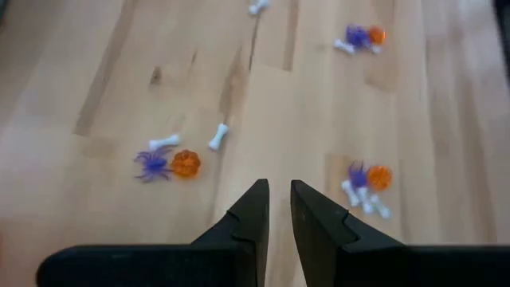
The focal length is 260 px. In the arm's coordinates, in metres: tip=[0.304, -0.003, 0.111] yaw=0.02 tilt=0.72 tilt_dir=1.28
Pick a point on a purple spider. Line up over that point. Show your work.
Purple spider: at (151, 159)
Going straight down, the gripper lands at: (234, 213)
Offset right in the image ≈ -0.069 m
Offset up in the image ≈ 0.041 m
Image right, in the arm's axes = (cos(yaw), sin(yaw)) = (cos(0.02), sin(0.02)) = (1.000, 0.020)
Image up, in the arm's axes = (-sin(yaw), cos(yaw)) = (-0.020, 1.000)
Move = offset right × image right + offset up × image up = -0.069 × (1.000, 0.020) + 0.041 × (-0.020, 1.000) = (-0.070, 0.040) m
Target = tip + move = (0.304, -0.003) + (-0.070, 0.040) = (0.234, 0.037) m
Distance to move = √((-0.070)² + 0.040²) = 0.081 m
Lined up already (within 0.02 m)? 0.081 ≥ 0.02, so no
